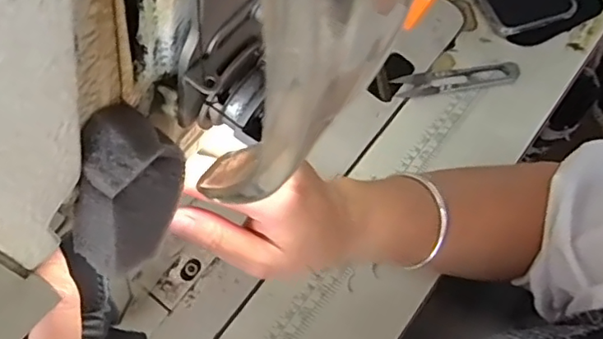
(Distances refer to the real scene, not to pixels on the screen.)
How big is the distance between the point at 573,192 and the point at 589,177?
25mm

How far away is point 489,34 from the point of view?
1.853 ft

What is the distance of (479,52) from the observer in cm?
55.5

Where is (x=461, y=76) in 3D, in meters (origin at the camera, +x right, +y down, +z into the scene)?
(0.146, -0.085, 0.540)

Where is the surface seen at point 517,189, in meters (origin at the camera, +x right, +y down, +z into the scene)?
(0.148, 0.014, 0.405)

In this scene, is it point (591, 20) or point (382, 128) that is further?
point (591, 20)

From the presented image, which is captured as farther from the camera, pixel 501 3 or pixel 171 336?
pixel 501 3

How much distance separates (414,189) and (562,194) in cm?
9.4

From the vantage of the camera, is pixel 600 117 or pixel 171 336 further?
pixel 600 117

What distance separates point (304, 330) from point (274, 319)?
0.03 meters

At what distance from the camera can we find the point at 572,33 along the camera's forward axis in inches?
22.69

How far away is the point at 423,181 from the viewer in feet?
1.26

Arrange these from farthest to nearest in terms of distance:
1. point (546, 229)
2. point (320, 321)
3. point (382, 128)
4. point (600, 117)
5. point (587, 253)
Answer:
1. point (600, 117)
2. point (382, 128)
3. point (320, 321)
4. point (546, 229)
5. point (587, 253)

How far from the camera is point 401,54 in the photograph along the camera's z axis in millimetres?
547

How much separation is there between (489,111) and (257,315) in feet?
0.92

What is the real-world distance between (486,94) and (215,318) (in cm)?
32.0

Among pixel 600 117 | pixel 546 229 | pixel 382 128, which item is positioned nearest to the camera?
pixel 546 229

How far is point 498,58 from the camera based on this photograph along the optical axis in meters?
0.55

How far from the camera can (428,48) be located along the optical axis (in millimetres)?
555

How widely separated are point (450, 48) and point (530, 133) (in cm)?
11.0

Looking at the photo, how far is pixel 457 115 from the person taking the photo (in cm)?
52.6

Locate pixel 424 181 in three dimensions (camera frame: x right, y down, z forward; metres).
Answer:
(0.081, 0.008, 0.383)

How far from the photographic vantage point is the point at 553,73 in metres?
0.56
